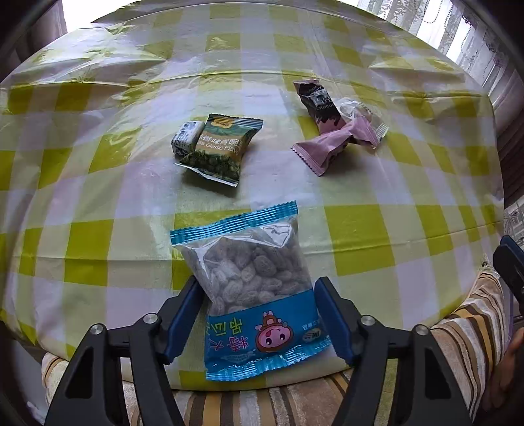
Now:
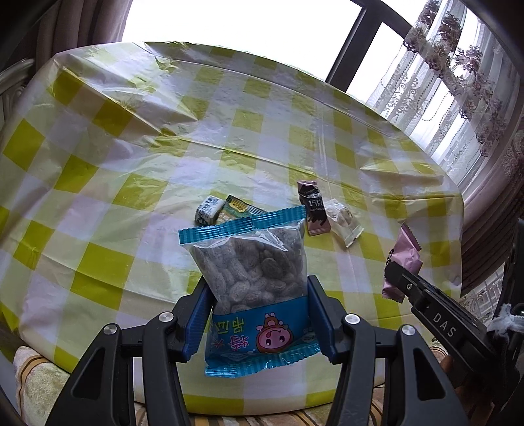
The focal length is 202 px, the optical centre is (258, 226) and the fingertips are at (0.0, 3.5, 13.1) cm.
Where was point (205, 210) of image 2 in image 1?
[180, 138]
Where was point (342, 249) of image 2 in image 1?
[368, 152]
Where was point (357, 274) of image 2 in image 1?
[392, 182]
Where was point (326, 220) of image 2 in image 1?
[340, 119]
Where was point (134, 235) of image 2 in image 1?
[111, 196]
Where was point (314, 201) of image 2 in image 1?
[319, 98]
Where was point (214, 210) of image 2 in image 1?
[191, 135]
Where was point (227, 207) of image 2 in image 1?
[209, 127]
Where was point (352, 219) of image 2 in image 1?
[373, 117]
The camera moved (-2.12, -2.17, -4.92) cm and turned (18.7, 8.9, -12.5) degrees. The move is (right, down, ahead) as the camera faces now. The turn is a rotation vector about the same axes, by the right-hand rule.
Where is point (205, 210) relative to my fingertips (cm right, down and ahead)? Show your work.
In image 1: (180, 138)
Lens distortion: too large to triangulate
Estimated depth ≈ 20.7 cm
Right of the camera ≈ -5.6 cm
Down from the camera ≈ -1.7 cm
From the fingertips = (right, down, depth) - fingertips = (-5.6, -1.7, 20.7) - (0.0, 3.5, 13.1) = (-5.6, -5.2, 7.6) cm
Is that point where the fingertips would close? no
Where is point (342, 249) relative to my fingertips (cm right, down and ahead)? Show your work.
In image 1: (368, 152)
Lens distortion: too large to triangulate
Estimated depth ≈ 25.8 cm
Right of the camera ≈ 11.4 cm
Down from the camera ≈ 3.2 cm
From the fingertips = (right, down, depth) - fingertips = (11.4, 3.2, 25.8) - (0.0, 3.5, 13.1) = (11.4, -0.3, 12.7) cm
Is that point where the fingertips would close? no
